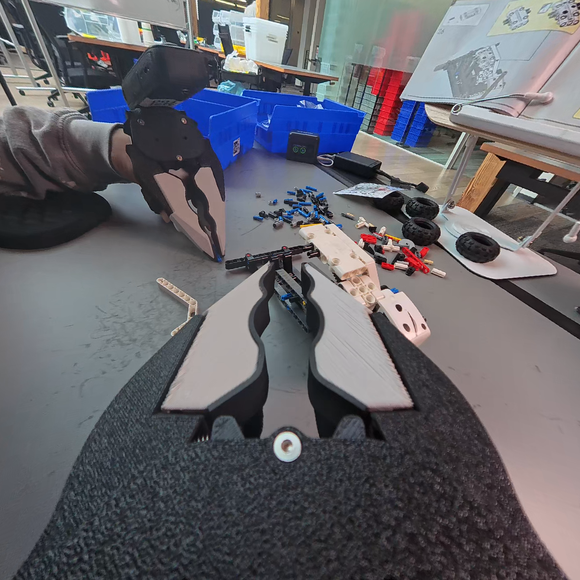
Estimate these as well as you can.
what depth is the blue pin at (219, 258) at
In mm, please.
Around 288 millimeters.

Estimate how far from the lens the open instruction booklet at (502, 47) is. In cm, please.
Around 31.3 centimeters.

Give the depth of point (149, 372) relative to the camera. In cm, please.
Around 7.2 centimeters.

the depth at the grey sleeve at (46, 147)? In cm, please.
Around 26.1 centimeters.

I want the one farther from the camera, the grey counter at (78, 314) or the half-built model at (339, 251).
The grey counter.

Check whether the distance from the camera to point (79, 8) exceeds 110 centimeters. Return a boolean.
True

